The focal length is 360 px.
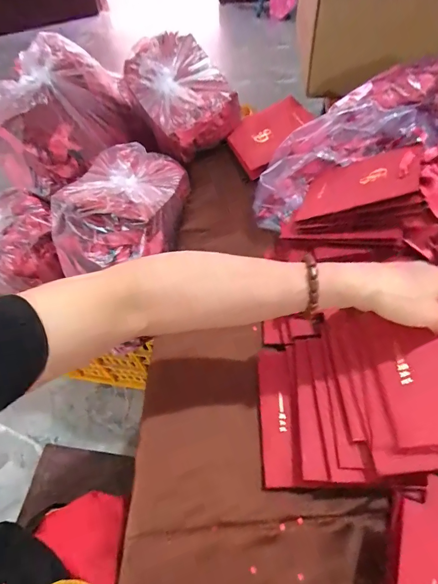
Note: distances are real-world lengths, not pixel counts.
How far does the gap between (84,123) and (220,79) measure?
0.788 ft

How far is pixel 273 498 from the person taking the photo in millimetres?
359

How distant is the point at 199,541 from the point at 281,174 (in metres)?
0.465

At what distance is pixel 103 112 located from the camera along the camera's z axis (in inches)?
26.45

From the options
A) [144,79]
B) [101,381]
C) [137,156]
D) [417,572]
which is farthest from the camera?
[101,381]

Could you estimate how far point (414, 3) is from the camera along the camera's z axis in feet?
2.308

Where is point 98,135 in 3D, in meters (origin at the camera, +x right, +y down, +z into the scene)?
(-0.214, -0.278, 0.648)

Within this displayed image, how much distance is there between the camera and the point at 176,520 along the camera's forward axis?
354 millimetres

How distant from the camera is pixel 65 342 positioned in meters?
0.266

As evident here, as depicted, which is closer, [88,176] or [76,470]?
[88,176]

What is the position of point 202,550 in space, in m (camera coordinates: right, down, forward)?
(-0.015, 0.242, 0.342)

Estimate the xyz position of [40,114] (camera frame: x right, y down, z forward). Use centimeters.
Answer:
(-25.9, -25.8, 53.0)

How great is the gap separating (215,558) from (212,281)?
26.0 cm

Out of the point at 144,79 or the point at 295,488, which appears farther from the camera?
the point at 144,79

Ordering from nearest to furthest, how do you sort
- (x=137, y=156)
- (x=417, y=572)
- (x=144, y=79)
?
1. (x=417, y=572)
2. (x=137, y=156)
3. (x=144, y=79)

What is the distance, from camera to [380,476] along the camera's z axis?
1.023ft

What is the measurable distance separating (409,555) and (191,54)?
72.3 centimetres

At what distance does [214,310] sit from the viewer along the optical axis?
0.302 meters

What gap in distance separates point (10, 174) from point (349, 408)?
626mm

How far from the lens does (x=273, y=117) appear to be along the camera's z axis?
26.17 inches

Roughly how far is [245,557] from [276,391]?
15.5 cm

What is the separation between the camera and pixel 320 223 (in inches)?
17.07

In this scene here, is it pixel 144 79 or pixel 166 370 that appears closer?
pixel 166 370
